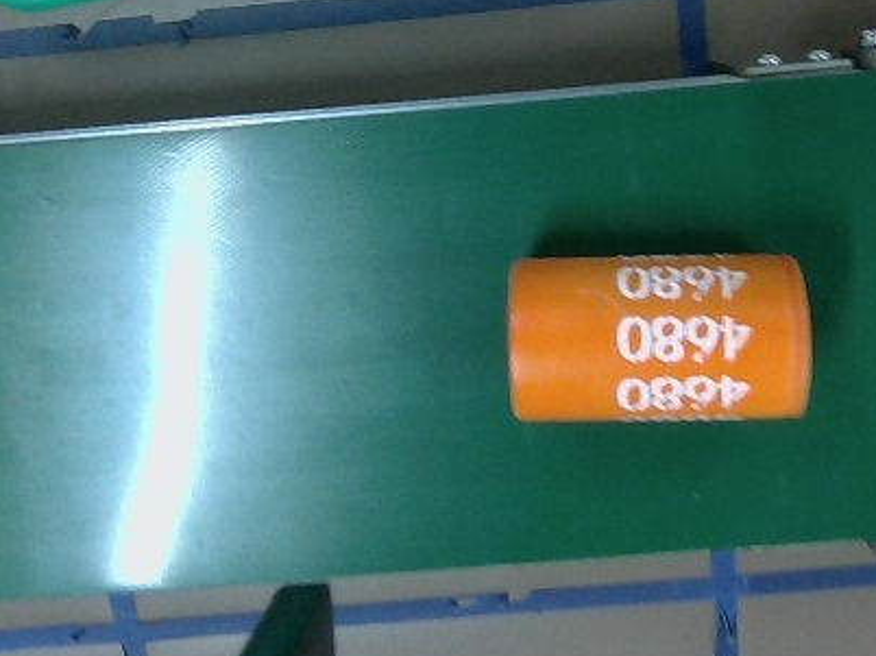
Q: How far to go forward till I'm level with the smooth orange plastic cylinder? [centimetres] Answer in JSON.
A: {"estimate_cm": 11.7}
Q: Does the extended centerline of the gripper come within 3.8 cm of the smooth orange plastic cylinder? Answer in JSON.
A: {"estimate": true}
